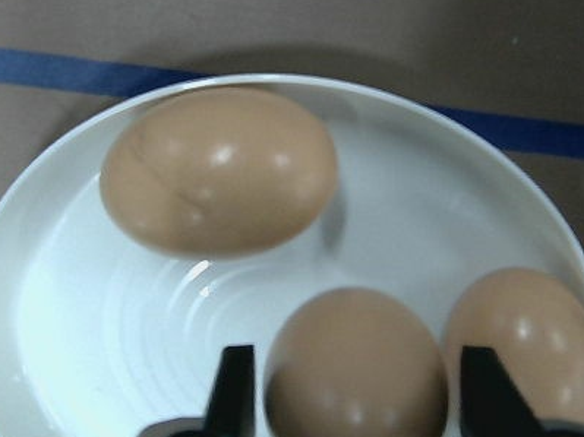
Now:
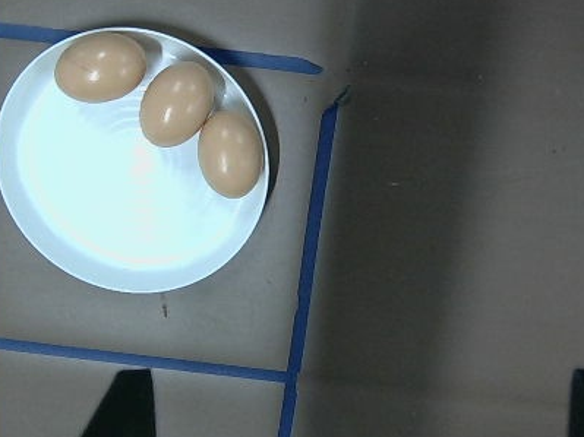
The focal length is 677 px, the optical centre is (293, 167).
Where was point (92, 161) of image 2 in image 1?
[181, 343]
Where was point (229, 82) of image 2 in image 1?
[523, 197]
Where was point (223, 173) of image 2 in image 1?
hidden
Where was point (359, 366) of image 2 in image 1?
out of view
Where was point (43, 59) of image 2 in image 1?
[67, 147]
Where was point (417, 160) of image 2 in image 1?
out of view
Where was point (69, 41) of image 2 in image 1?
[134, 109]
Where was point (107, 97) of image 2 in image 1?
[234, 246]
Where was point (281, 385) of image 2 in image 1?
out of view
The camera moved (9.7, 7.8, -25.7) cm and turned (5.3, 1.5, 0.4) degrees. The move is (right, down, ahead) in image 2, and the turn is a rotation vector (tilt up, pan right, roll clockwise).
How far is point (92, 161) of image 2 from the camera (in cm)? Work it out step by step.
Match in image 1: (181, 343)
Lens distortion: small
Without the rotation = (181, 343) rotated by (-5.3, -1.5, -0.4) degrees = (161, 414)
Disparity in y = 414 - 161 = 253 px
Pixels from centre = 414 - 167 = 247 px
Depth = (focal length × move down - pixels from centre × move ahead) / disparity = (677 × 7.8 - 247 × (-25.7)) / 253 = (5280.6 - (-6347.9)) / 253 = 11628.5 / 253 = 46.0 cm
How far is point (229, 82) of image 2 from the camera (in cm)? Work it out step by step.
Match in image 1: (523, 197)
Lens distortion: small
Without the rotation = (523, 197) rotated by (-5.3, -1.5, -0.4) degrees = (506, 258)
Disparity in x = 506 - 229 = 277 px
Pixels from centre = 506 - 293 = 213 px
Depth = (focal length × move right - pixels from centre × move ahead) / disparity = (677 × 9.7 - 213 × (-25.7)) / 277 = (6566.9 - (-5474.1)) / 277 = 12041 / 277 = 43.5 cm
